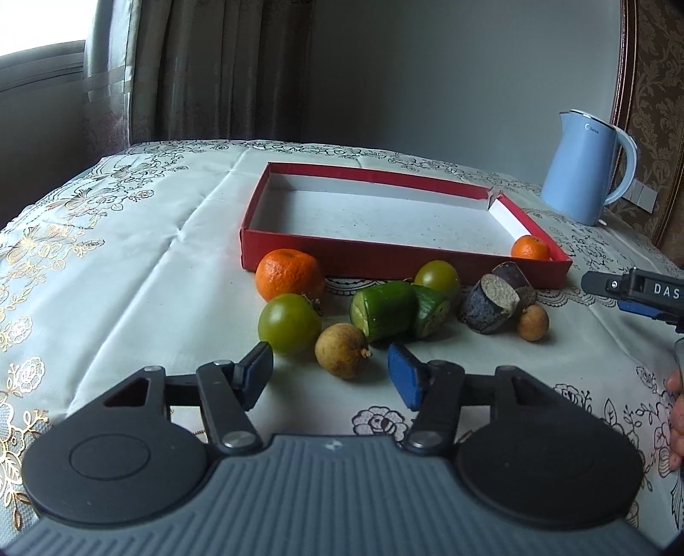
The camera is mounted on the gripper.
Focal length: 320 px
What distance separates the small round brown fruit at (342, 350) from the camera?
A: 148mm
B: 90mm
A
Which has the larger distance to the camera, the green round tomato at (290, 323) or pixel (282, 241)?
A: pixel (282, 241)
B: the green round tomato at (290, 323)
A
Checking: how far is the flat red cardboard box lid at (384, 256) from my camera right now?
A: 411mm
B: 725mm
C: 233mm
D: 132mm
C
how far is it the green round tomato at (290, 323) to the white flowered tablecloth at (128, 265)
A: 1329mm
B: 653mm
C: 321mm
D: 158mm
D
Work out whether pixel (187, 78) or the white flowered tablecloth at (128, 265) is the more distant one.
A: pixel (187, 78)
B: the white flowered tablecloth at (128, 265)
A
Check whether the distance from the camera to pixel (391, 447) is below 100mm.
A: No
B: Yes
B
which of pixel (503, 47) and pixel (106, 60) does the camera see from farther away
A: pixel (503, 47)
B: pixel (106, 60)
A
